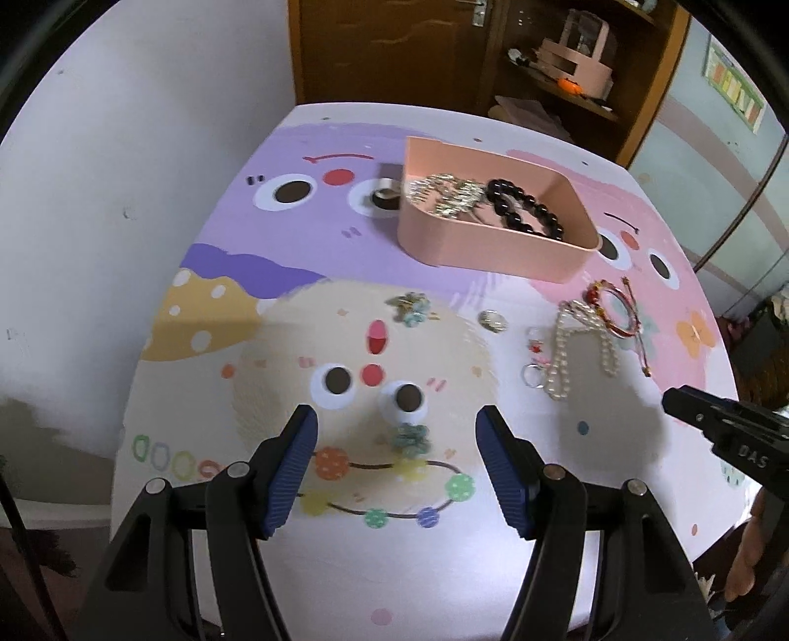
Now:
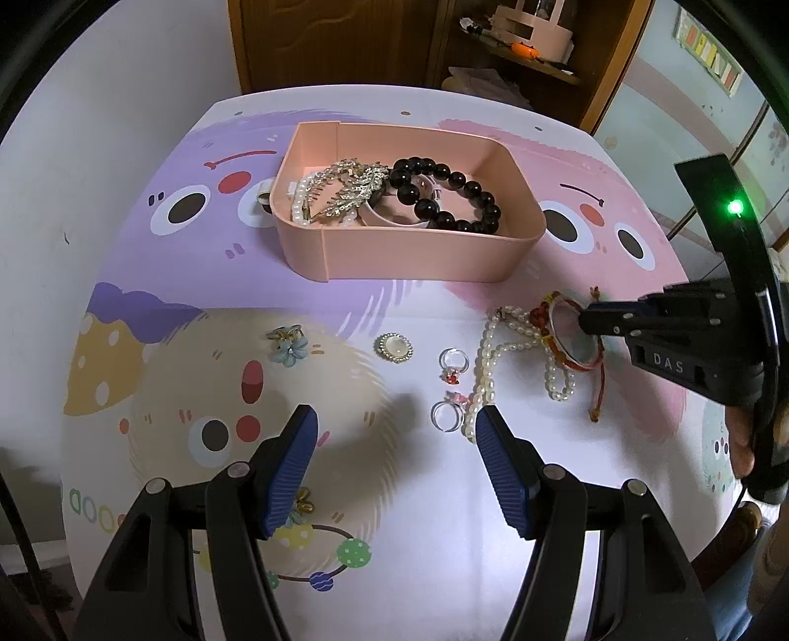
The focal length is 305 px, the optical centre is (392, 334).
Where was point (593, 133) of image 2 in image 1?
[628, 168]
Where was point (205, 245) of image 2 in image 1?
[321, 225]
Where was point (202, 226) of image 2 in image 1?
[313, 209]
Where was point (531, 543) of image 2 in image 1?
hidden
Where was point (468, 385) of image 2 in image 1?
[547, 354]
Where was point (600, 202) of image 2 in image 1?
[636, 231]
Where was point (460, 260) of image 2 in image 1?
[541, 261]
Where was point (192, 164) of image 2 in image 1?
[291, 156]
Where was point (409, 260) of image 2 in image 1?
[505, 256]
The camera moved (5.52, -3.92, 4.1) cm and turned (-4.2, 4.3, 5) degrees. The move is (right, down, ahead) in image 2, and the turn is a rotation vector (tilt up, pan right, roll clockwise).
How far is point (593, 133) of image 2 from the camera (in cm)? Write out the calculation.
Same point in image 1: (628, 168)
Lens distortion: too large to triangulate
Depth by eye ≈ 62.2 cm
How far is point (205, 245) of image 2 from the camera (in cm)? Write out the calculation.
Same point in image 1: (321, 225)
Lens distortion: too large to triangulate
Depth by eye ≈ 19.8 cm
